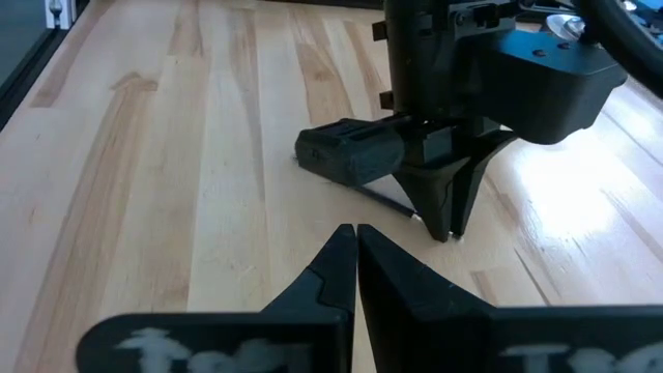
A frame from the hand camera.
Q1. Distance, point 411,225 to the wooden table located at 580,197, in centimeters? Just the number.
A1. 16.7

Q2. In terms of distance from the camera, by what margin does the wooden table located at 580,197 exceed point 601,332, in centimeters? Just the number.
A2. 25.6

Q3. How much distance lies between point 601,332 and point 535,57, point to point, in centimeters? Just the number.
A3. 14.9

